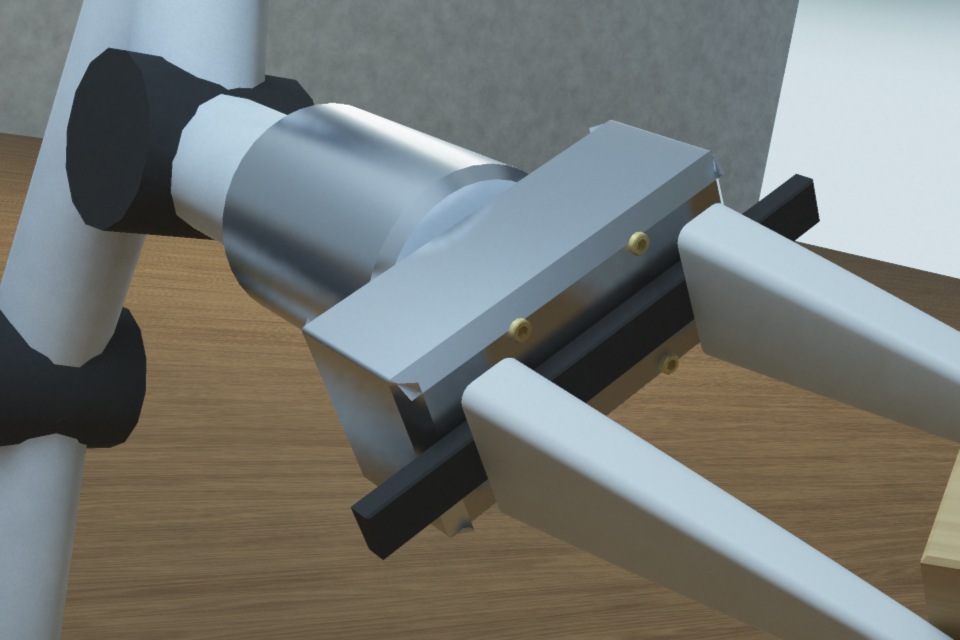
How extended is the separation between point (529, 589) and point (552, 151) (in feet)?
14.622

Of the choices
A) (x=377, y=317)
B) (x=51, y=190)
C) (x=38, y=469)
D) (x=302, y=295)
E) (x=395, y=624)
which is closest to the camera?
(x=377, y=317)

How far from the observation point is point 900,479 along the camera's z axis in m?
1.497

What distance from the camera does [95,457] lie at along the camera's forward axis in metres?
1.067

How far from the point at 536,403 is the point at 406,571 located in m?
0.677

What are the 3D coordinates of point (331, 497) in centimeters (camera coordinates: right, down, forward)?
(-10.9, 13.0, 107.1)

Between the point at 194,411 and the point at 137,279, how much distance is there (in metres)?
0.712

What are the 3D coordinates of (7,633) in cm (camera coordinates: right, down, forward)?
(-16.6, 11.0, 51.4)

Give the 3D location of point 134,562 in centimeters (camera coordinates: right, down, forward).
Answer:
(-20.4, 14.3, 86.3)

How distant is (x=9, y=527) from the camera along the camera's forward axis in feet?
1.666

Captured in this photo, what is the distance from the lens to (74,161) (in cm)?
44.0

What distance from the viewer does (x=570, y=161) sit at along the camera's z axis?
1.089 ft

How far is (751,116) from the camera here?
5.881 meters

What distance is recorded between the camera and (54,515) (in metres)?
0.515

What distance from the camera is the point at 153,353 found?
4.830 ft

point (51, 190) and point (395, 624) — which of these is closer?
point (51, 190)

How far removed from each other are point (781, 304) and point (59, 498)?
31.4 centimetres

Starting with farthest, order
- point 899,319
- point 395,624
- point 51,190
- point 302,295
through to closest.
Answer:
point 395,624 → point 51,190 → point 302,295 → point 899,319

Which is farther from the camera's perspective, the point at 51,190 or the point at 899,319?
the point at 51,190

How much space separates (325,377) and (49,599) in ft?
0.846

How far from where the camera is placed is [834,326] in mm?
280

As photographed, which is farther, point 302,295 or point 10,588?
point 10,588

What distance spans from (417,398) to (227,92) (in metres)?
0.175
